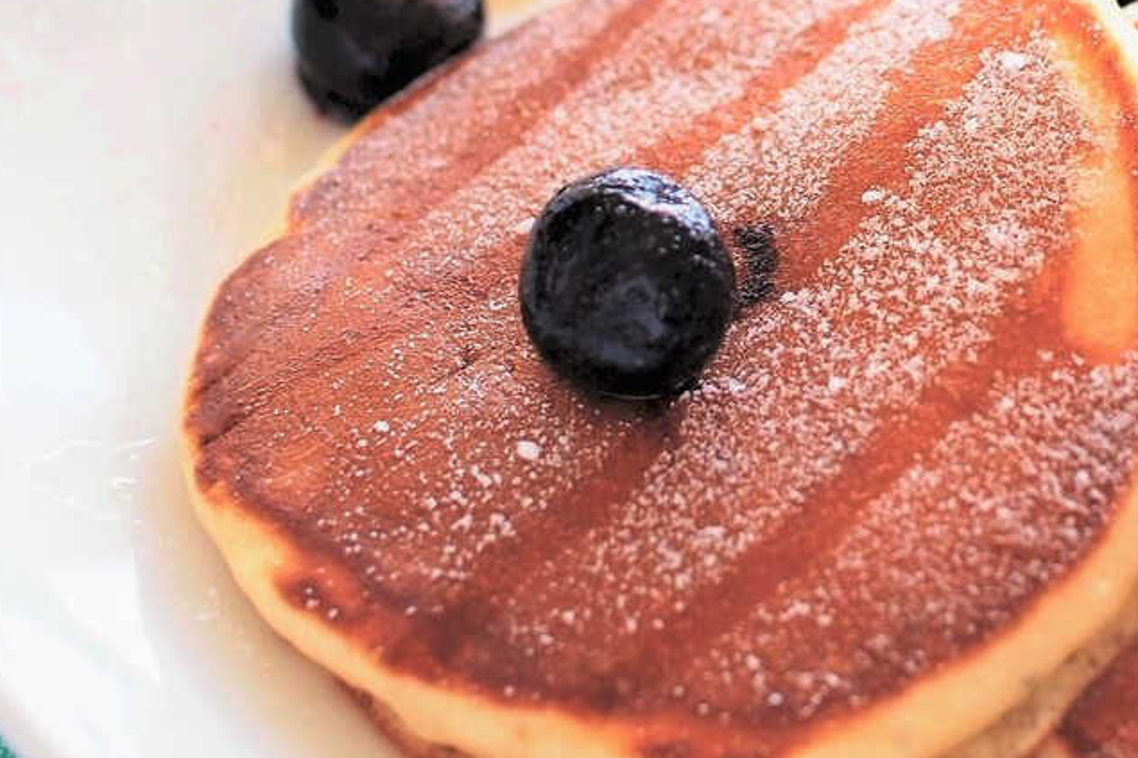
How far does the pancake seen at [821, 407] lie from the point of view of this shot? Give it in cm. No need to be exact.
25 centimeters
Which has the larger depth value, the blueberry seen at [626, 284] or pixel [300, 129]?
Pixel [300, 129]
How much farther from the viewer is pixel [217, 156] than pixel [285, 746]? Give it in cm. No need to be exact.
5 centimeters
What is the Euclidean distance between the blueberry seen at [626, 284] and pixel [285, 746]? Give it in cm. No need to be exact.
4 centimeters
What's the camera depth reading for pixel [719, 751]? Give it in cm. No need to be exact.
23 centimeters
